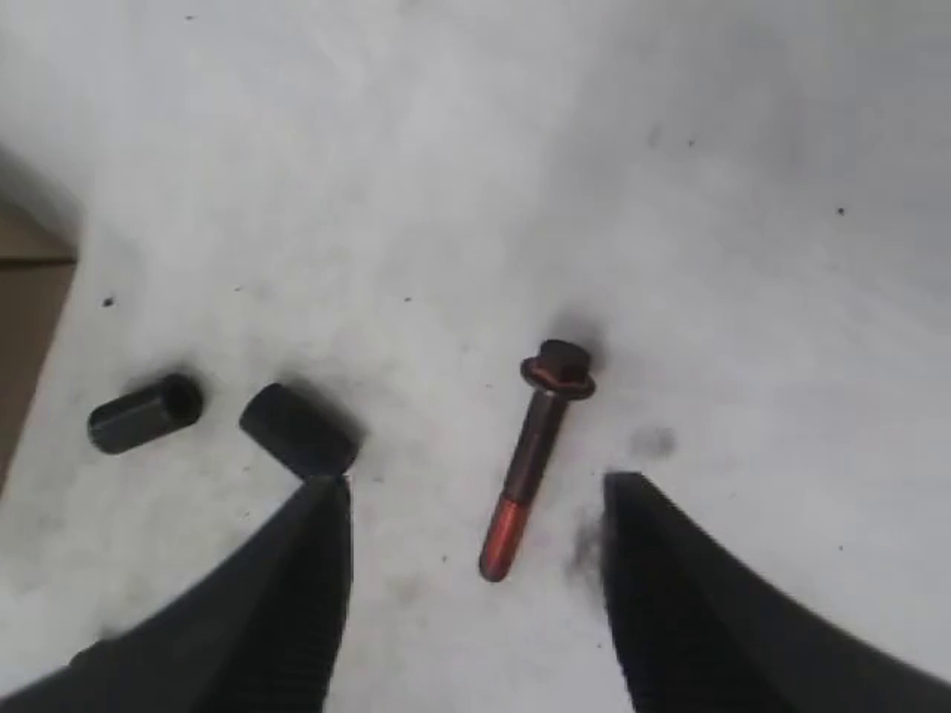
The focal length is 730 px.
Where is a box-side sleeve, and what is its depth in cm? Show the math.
Position in the image: (144, 412)
Edges: (135, 389), (156, 438)
Span in the image = √((156 − 135)² + (438 − 389)²) = 53 px
Actual span ≈ 1.7 cm
Depth = focal length × actual span ÷ span in the image = 730 × 1.7 ÷ 53 = 23.4 cm
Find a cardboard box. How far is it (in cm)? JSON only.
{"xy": [23, 340], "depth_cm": 25.0}
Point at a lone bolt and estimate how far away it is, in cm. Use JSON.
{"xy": [540, 453], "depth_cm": 19.1}
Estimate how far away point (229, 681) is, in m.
0.064
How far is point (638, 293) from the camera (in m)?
0.190
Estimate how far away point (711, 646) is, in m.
0.074
